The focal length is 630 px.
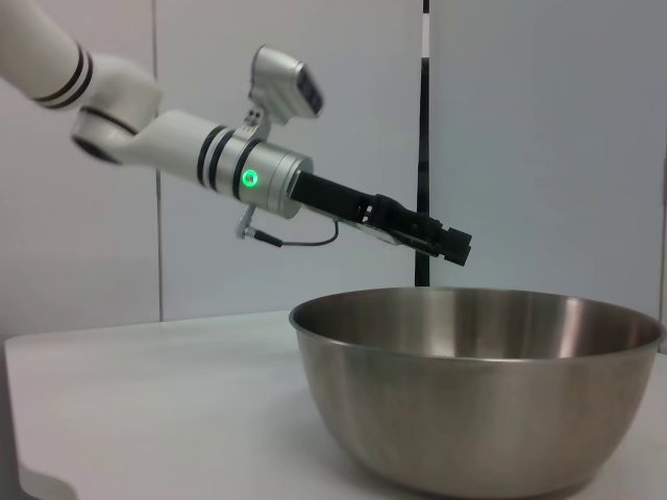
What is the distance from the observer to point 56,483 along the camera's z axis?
37.5 centimetres

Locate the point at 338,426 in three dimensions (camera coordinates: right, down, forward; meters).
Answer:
(-0.001, 0.100, 0.362)

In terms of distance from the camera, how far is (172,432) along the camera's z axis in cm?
44.6

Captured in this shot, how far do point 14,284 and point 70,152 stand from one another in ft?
0.542

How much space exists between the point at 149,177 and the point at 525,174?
0.486 metres

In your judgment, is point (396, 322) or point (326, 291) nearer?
point (396, 322)

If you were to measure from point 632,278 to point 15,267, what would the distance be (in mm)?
697

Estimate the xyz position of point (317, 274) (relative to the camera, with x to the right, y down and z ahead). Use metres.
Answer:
(-0.034, 0.034, 0.932)

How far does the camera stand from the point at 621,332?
408 mm

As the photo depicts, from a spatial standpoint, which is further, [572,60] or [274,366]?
[572,60]

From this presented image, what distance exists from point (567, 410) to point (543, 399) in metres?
0.015

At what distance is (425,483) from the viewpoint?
33.8 centimetres

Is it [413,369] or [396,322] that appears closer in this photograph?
[413,369]

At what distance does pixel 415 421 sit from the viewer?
1.049 ft

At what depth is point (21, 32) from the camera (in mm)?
455

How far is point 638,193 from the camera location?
2.287 ft

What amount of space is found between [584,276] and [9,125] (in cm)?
68.5

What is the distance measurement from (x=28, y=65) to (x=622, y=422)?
46.1 centimetres

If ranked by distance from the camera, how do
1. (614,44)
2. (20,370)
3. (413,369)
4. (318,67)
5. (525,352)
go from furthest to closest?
1. (318,67)
2. (614,44)
3. (20,370)
4. (525,352)
5. (413,369)

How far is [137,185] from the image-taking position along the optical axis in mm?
784

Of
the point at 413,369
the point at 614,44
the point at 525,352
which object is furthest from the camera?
the point at 614,44

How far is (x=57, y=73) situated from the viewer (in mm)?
485

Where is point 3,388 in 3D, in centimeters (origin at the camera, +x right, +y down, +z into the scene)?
(-37.5, 15.2, 70.9)
